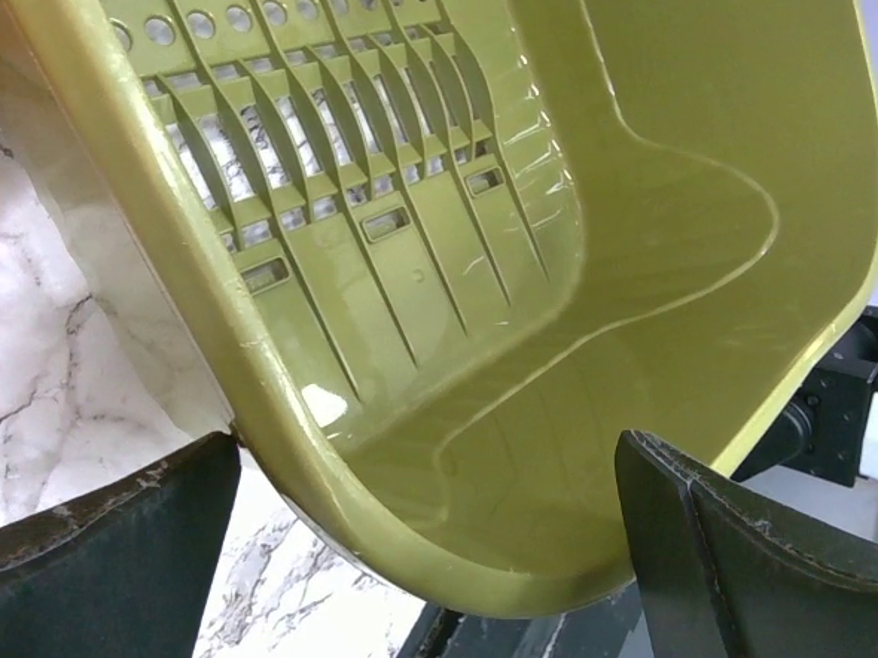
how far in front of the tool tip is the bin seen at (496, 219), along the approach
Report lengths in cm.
That'd be 16.0 centimeters.
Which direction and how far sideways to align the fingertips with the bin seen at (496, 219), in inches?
My estimate is 1.0 inches right.
